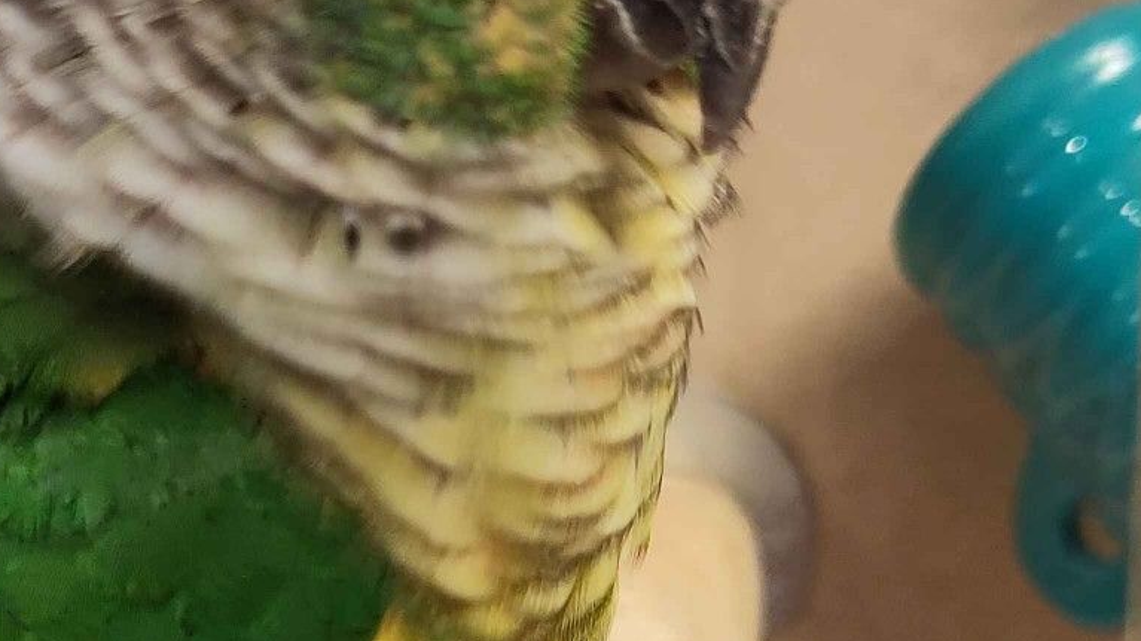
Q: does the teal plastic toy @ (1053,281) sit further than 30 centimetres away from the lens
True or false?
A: false
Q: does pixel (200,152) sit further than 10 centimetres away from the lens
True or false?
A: true
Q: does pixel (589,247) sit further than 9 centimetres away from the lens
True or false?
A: true
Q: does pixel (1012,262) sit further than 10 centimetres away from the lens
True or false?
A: true
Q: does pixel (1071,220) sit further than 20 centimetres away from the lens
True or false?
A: true
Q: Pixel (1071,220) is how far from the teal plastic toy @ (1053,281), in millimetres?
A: 6
